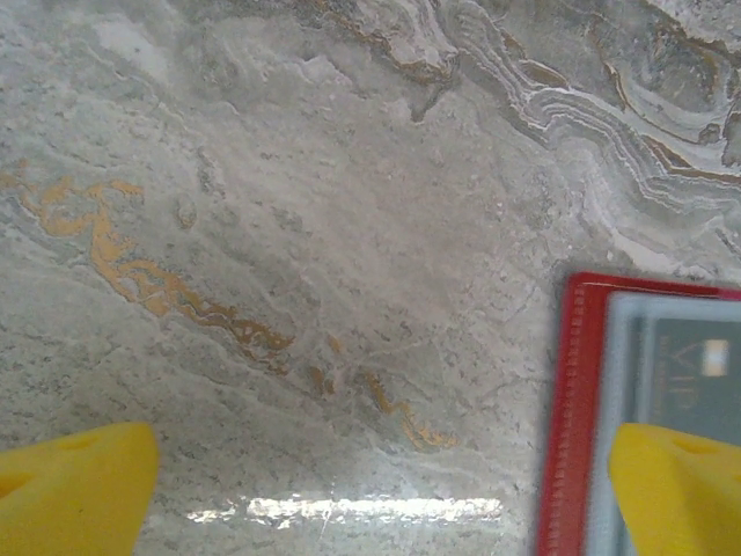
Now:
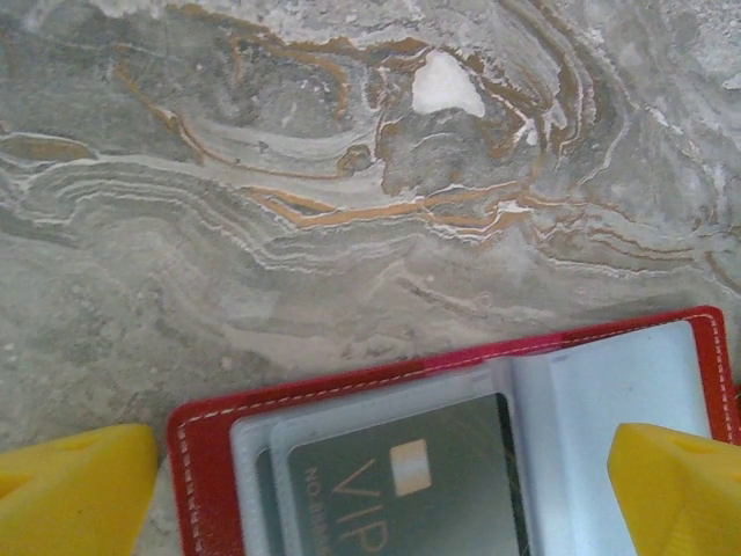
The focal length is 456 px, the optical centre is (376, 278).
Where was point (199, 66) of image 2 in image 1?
[636, 40]
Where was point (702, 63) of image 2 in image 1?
out of view
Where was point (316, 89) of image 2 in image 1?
[698, 75]
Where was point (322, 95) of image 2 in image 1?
[700, 81]
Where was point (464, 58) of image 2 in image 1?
out of view
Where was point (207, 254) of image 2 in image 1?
[614, 175]
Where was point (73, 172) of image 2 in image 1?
[554, 95]
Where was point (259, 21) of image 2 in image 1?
[676, 16]
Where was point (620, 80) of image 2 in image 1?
out of view
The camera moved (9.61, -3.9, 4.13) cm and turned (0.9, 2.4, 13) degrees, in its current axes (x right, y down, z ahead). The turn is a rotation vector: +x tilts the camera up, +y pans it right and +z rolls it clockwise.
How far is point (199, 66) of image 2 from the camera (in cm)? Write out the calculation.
In image 1: (636, 40)
Lens distortion: small
Without the rotation = (636, 40) rotated by (-0.9, -2.4, -13) degrees = (552, 5)
Shift in x = 552 - 199 = 353 px
Pixels from centre = 552 - 376 = 176 px
Depth = (focal length × move right - pixels from centre × move ahead) / shift = (456 × 9.61 - 176 × 4.13) / 353 = (4382.16 - 726.88) / 353 = 3655.28 / 353 = 10.4 cm
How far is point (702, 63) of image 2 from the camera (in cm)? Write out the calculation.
In image 1: out of view, so can't triangulate
Depth ≈ 15.3 cm
